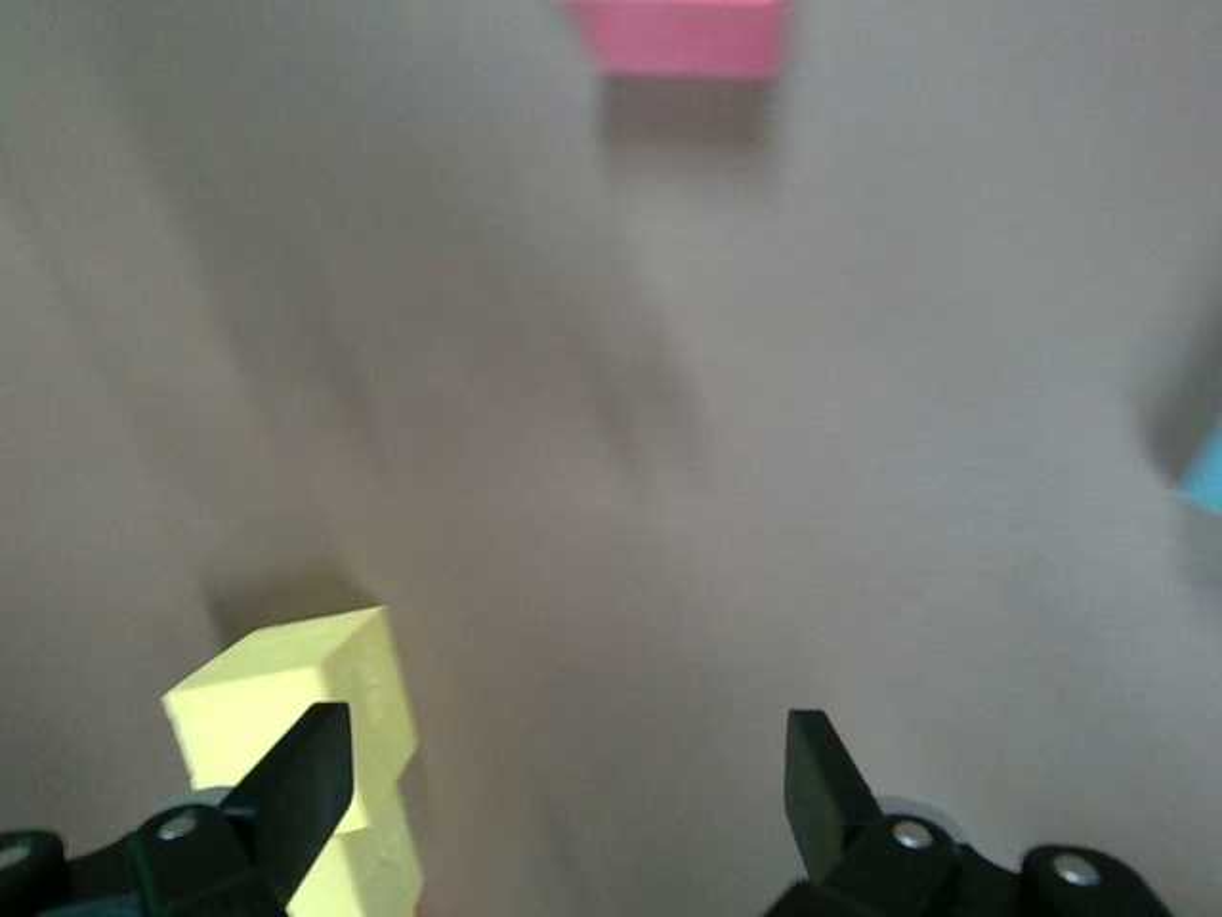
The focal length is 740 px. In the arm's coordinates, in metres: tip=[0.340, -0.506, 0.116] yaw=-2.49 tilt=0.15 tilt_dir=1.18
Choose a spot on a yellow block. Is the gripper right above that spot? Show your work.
Yellow block: at (231, 711)
Where the gripper would land: (632, 575)
Gap right in the picture ≈ -0.132 m
Gap up in the picture ≈ -0.033 m
Picture right, in the arm's axes = (cos(yaw), sin(yaw)) = (cos(-2.49), sin(-2.49)) = (-0.795, -0.606)
Picture up, in the arm's axes = (-sin(yaw), cos(yaw)) = (0.606, -0.795)
Move = gap right × picture right + gap up × picture up = -0.132 × (-0.795, -0.606) + (-0.033) × (0.606, -0.795) = (0.085, 0.106) m
Goal = tip + move = (0.340, -0.506) + (0.085, 0.106) = (0.425, -0.400) m
Length of the move = √(0.085² + 0.106²) = 0.136 m
Lined up (within 0.02 m)? 0.136 ≥ 0.02, so no
